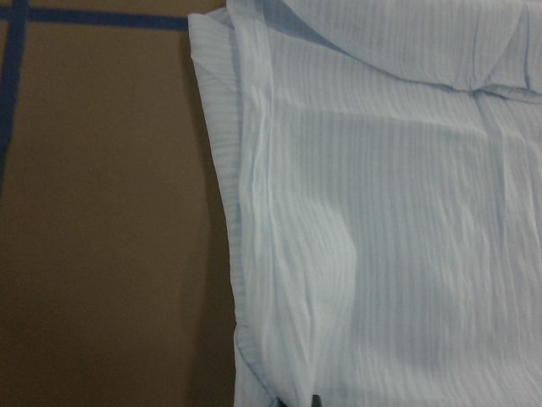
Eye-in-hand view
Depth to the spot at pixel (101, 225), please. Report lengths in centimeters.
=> 18.8 cm
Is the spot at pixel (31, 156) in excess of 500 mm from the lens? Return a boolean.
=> False
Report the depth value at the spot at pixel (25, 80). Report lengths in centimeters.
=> 20.3 cm
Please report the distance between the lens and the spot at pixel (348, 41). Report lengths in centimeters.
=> 23.8 cm
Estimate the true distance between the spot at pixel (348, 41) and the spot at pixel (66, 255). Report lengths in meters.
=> 0.195 m
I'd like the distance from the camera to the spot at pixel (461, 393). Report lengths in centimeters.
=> 19.3 cm
